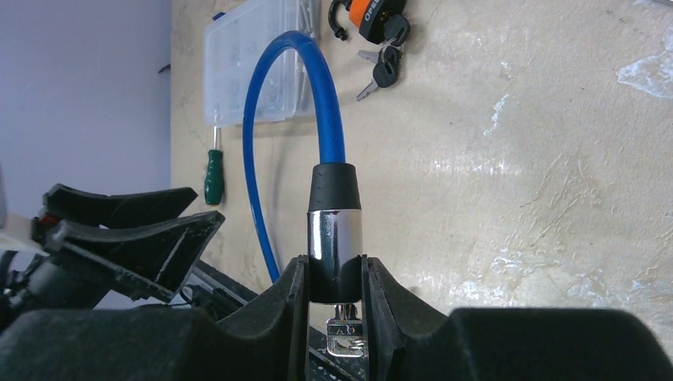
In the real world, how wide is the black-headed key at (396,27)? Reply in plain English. I'd say 21 mm.
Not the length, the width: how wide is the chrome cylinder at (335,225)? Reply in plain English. Just about 20 mm.
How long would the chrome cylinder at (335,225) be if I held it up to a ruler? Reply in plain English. Probably 36 mm.
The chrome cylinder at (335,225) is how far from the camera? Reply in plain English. Close to 135 mm.
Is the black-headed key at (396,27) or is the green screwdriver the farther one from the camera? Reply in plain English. My answer is the green screwdriver.
